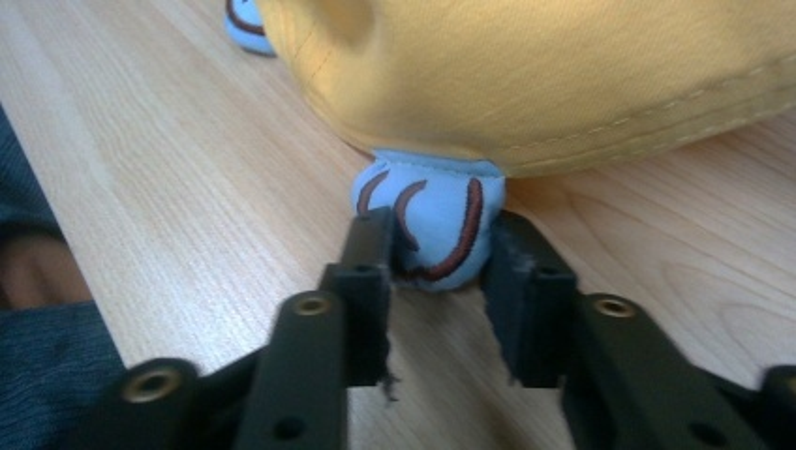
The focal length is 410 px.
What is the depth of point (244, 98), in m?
0.159
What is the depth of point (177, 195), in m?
0.140
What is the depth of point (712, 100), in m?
0.078
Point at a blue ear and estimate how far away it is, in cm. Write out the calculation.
Location: (443, 192)
Opposite edges: (417, 286), (432, 156)
Size in pixels = sqrt((432 - 417)^2 + (286 - 156)^2) = 131 px
True size ≈ 3.2 cm
Distance = focal length * true size / size in pixels = 410 * 3.2 / 131 = 10.0 cm
